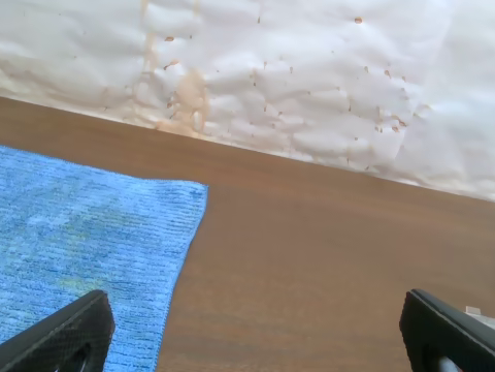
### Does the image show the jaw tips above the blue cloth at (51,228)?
No.

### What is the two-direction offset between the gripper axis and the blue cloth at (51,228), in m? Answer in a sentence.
In the gripper's frame, pointing the fingers straight at the blue cloth at (51,228) calls for a shift of 0.216 m to the left and 0.116 m down.

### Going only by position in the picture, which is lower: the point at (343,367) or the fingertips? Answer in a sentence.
The point at (343,367) is lower in the picture.

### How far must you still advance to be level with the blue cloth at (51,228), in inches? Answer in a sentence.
Counting only the direction the gripper points, the blue cloth at (51,228) is ahead of the jaw tips by 7.9 in.

